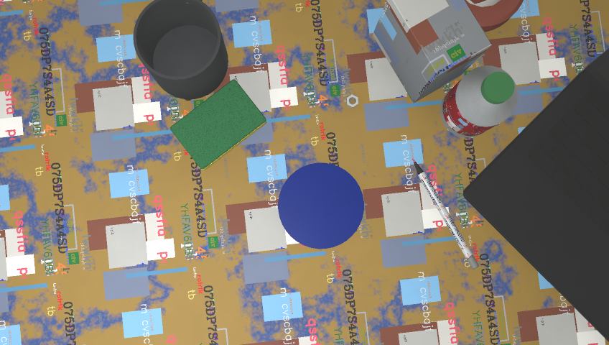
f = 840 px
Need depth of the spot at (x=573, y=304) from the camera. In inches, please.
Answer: 36.6 inches
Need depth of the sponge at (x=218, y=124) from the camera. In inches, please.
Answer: 36.4 inches
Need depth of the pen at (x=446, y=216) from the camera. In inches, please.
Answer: 36.9 inches
